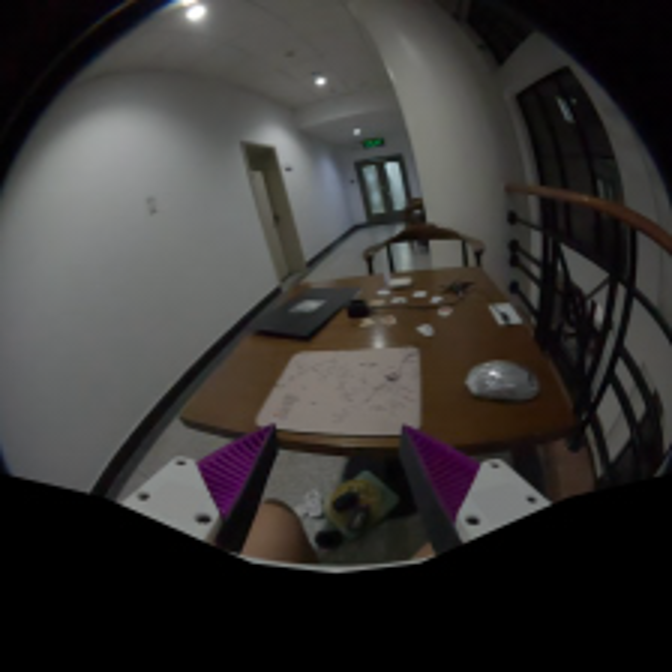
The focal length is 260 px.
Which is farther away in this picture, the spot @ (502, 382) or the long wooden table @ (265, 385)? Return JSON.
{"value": "long wooden table"}

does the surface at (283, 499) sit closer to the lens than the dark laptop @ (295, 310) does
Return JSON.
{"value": false}

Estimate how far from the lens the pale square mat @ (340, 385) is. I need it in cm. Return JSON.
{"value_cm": 45.5}

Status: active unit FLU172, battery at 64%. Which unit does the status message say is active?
The active unit is FLU172.

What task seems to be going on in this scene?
A gripper is being held facing a table with items on it, seemingly about to handle something there.

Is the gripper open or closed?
Open

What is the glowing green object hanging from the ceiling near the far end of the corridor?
An exit sign

